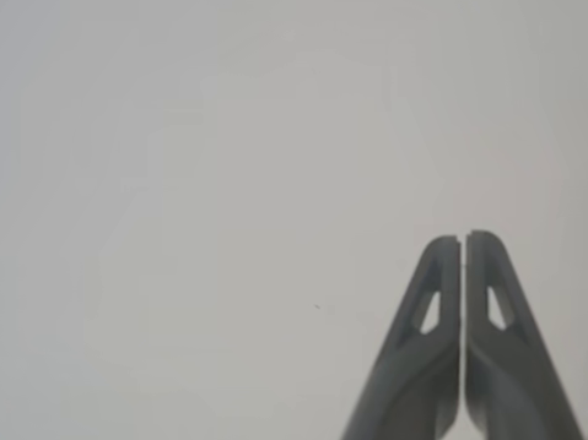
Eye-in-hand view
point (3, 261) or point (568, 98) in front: point (568, 98)
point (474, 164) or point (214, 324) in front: point (474, 164)
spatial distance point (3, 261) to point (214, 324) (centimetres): 22
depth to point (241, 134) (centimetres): 60
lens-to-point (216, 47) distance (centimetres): 55
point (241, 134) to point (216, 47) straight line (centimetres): 9
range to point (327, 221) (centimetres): 63
